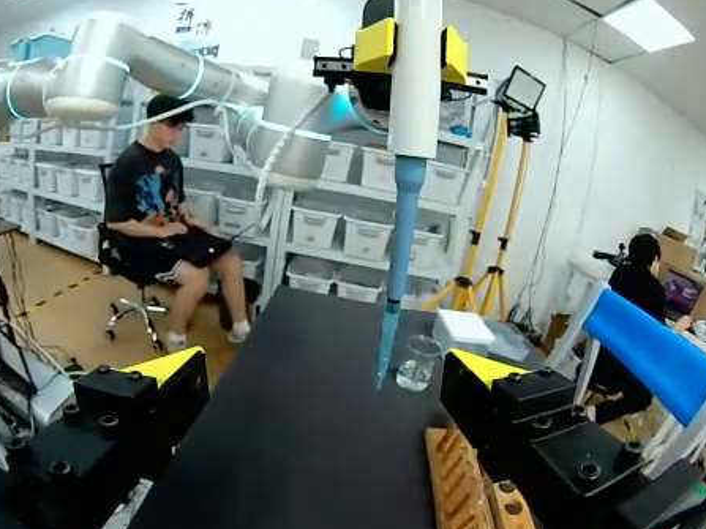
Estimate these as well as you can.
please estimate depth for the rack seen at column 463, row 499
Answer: around 30.8 centimetres
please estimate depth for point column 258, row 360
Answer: around 55.1 centimetres
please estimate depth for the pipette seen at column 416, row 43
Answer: around 13.0 centimetres
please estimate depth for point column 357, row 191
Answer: around 191.7 centimetres
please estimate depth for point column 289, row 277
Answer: around 213.6 centimetres
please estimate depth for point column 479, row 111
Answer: around 215.1 centimetres
